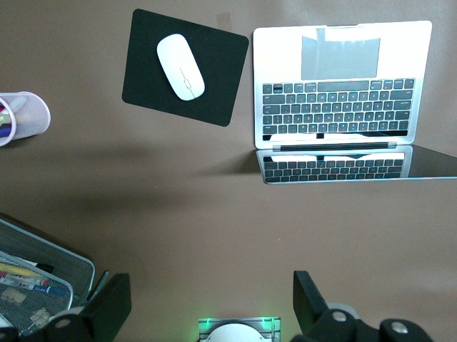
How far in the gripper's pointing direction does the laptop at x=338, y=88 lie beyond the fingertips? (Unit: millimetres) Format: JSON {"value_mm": 350}
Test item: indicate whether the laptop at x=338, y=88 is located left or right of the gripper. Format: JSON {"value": "right"}
